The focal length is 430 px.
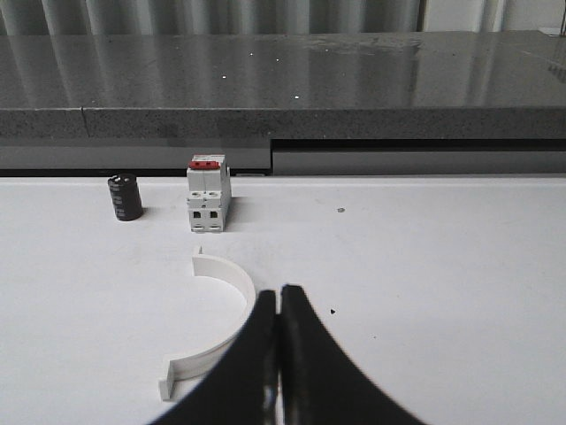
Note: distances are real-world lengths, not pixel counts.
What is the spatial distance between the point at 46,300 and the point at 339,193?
0.33 m

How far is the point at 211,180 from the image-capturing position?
45.6cm

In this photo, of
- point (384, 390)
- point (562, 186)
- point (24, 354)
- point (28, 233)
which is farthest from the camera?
point (562, 186)

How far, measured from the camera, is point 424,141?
22.49 inches

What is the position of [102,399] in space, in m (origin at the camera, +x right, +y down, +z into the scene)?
(-0.120, 0.133, 0.295)

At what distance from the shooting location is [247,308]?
35.7 cm

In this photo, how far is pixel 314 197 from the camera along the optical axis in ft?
1.76

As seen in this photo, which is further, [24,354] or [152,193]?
[152,193]

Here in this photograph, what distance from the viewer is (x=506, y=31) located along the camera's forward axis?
3.283ft

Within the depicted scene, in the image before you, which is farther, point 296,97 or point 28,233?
point 296,97

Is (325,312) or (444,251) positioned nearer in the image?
(325,312)

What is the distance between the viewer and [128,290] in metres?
0.39

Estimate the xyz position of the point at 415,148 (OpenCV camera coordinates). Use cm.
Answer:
(17.7, -7.1, 57.3)

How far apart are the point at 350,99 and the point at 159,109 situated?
0.781 ft

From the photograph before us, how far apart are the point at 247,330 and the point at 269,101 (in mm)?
488

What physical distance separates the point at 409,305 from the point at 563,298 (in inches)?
5.19

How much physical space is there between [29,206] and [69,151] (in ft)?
0.30

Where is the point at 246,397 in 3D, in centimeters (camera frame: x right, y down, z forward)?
(-0.5, 3.0, 6.7)

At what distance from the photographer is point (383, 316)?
35.7cm

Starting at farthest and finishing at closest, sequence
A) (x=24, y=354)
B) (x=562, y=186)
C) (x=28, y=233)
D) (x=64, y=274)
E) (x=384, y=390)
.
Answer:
(x=562, y=186) → (x=28, y=233) → (x=64, y=274) → (x=24, y=354) → (x=384, y=390)

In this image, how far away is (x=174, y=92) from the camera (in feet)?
1.95

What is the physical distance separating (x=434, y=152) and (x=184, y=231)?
334 millimetres

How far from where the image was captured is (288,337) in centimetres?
8.8
